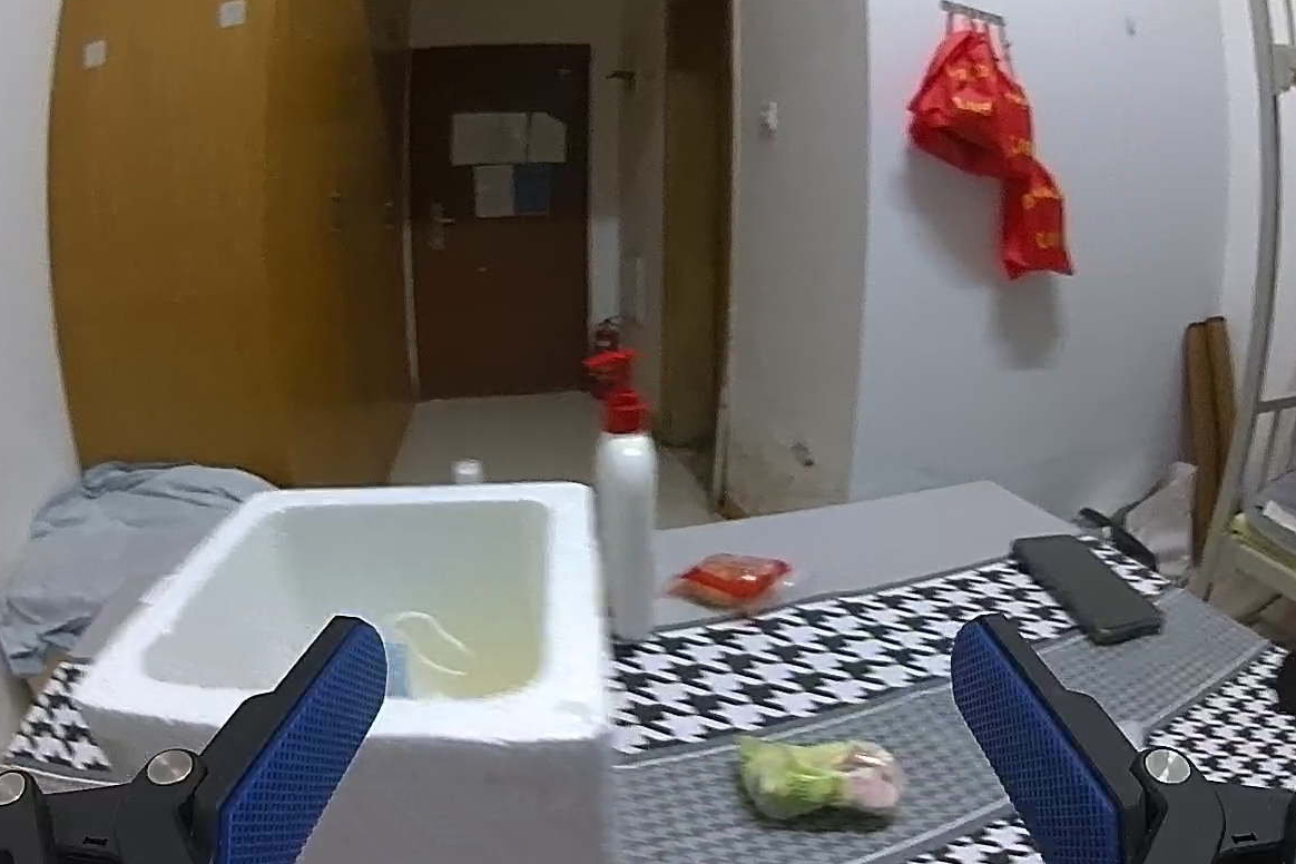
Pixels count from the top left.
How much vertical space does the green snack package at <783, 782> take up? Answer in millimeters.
about 34 mm
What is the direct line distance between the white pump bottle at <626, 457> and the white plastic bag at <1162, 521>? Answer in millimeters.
about 2079 mm
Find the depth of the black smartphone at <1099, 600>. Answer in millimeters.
about 465 mm
